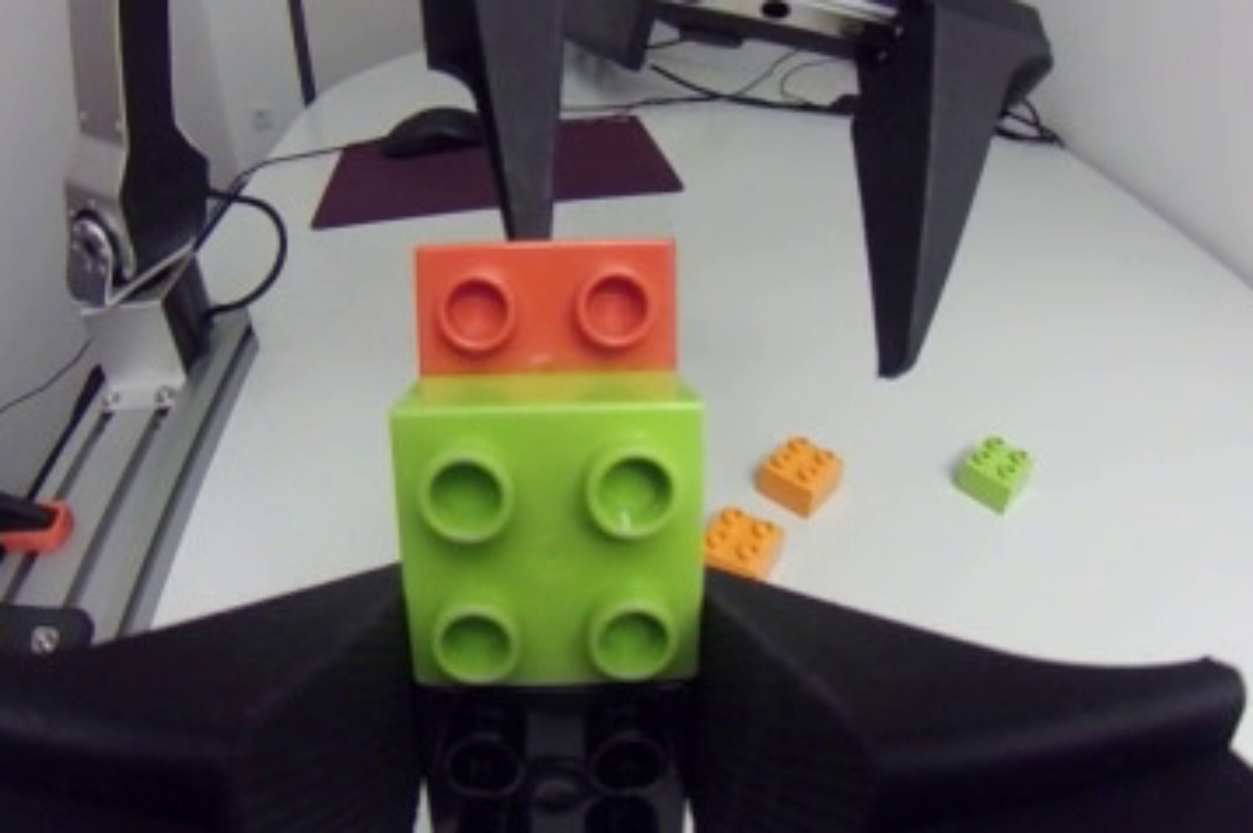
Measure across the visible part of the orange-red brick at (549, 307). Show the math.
Actual span ≈ 3.2 cm
Edge pixels: (414, 311), (673, 305)
Span in pixels = √((673 − 414)² + (311 − 305)²) = 259 px
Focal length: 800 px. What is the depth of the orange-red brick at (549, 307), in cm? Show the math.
Distance from the camera = focal length × actual span ÷ span in pixels = 800 × 3.2 ÷ 259 = 9.9 cm
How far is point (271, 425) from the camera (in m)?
0.465
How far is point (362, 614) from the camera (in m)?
0.077
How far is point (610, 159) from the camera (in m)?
0.815
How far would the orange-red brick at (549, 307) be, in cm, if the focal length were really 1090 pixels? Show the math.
Distance from the camera = focal length × actual span ÷ span in pixels = 1090 × 3.2 ÷ 259 = 13.5 cm
